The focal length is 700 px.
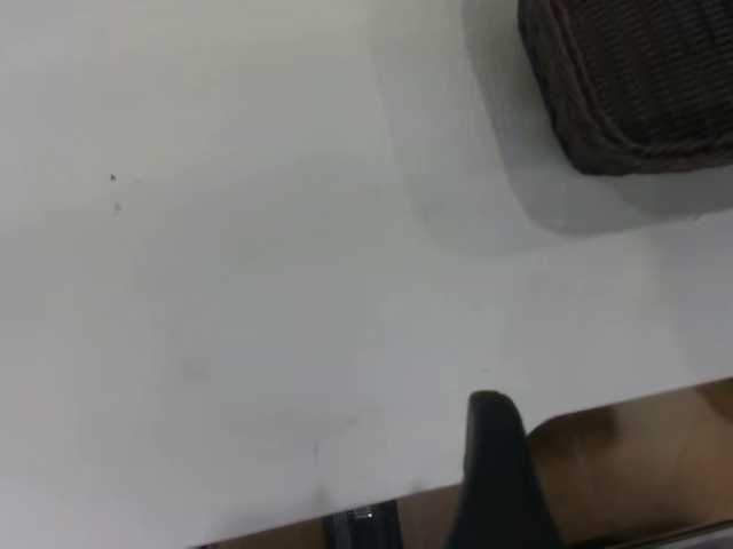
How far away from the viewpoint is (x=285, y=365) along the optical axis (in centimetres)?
41.5

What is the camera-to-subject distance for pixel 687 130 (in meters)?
0.458

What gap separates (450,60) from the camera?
0.477 meters

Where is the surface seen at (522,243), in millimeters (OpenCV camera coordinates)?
(94, -25, 443)

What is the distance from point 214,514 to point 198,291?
0.424 ft

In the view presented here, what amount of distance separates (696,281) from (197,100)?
0.338 metres

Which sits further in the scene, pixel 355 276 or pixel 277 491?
pixel 355 276

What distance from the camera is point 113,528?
15.27 inches

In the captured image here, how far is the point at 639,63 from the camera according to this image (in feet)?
1.542

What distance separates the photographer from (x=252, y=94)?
463mm

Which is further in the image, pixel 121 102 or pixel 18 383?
pixel 121 102

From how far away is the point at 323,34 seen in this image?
47.8cm

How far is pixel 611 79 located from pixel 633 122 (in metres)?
0.034

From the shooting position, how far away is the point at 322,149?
45.4 cm

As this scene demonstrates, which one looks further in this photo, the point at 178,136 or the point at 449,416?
the point at 178,136

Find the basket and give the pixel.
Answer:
(630,90)

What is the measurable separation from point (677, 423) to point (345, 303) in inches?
8.44

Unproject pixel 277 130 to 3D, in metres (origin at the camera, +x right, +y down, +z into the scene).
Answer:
(-0.063, -0.099, 0.457)
